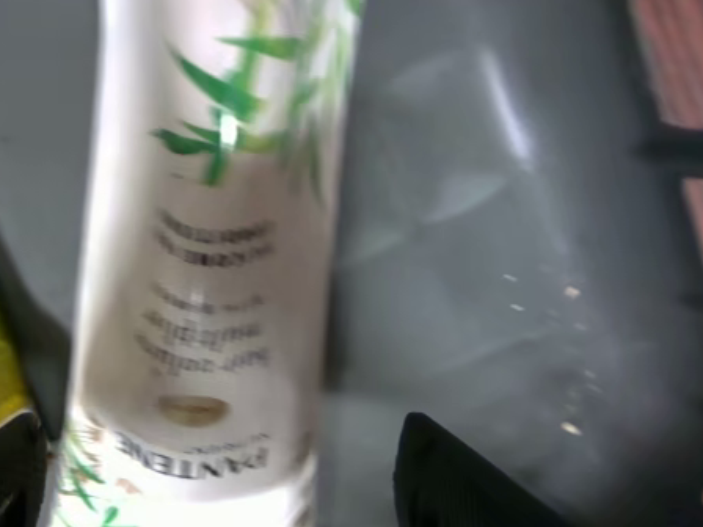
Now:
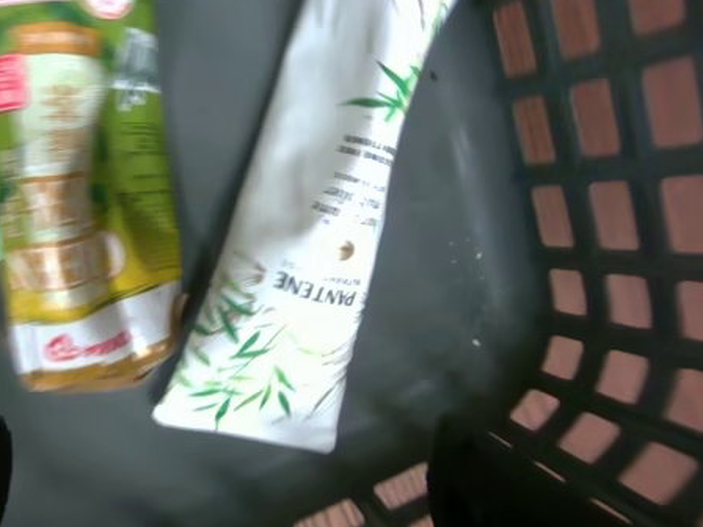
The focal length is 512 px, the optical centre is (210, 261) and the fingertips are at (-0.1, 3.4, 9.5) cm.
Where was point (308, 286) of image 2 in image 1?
[164, 460]
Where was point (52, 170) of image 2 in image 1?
out of view
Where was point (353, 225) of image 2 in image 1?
[206, 374]
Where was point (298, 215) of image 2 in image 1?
[124, 349]
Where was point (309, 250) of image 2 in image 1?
[147, 413]
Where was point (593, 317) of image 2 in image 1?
out of view
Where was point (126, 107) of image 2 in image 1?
out of view
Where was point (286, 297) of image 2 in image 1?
[138, 469]
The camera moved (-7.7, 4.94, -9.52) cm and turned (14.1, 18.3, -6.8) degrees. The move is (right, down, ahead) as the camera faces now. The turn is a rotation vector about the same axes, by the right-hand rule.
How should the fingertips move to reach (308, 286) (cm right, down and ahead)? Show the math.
Match in image 1: (164, 460)
Lens distortion: small
With the camera's turn undone = (164, 460) rotated by (-14.1, -18.3, 6.8) degrees = (-73, 636)
Parallax in x = -73 − 308 = -381 px
Pixels from centre = -73 − 210 = -283 px
Depth = (focal length × move right − pixels from centre × move ahead) ÷ parallax = (512 × (-7.7) − (-283) × (-9.52)) ÷ (-381) = (-3942.4 − 2694.16) ÷ (-381) = -6636.56 ÷ (-381) = 17.4 cm
Right of the camera = (x − centre x) × depth ÷ focal length = (308 − 210) × 17.4 ÷ 512 = 3.3 cm
Down from the camera = (y − centre y) × depth ÷ focal length = (286 − 261) × 17.4 ÷ 512 = 0.8 cm
Offset = (right, down, depth) − fingertips = (3.3, 0.8, 17.4) − (-0.1, 3.4, 9.5) = (3.4, -2.6, 7.9) cm
Between the fingers? no
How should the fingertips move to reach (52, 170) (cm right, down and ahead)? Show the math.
Match in image 1: out of view, so can't triangulate
Estimated depth ≈ 14.1 cm
Right of the camera = (x − centre x) × depth ÷ focal length = (52 − 210) × 14.1 ÷ 512 = -4.4 cm
Down from the camera = (y − centre y) × depth ÷ focal length = (170 − 261) × 14.1 ÷ 512 = -2.5 cm
Offset = (right, down, depth) − fingertips = (-4.4, -2.5, 14.1) − (-0.1, 3.4, 9.5) = (-4.3, -5.9, 4.6) cm
Between the fingers? no
